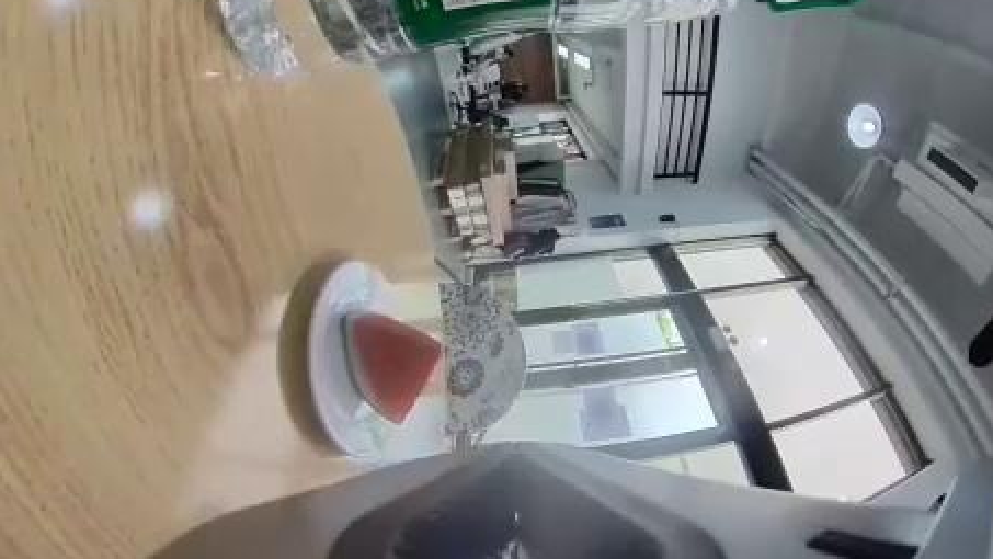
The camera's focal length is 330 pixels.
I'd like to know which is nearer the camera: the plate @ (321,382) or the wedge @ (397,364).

the plate

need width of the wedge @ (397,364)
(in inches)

2.7in

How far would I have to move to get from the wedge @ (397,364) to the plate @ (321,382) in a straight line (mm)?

54mm

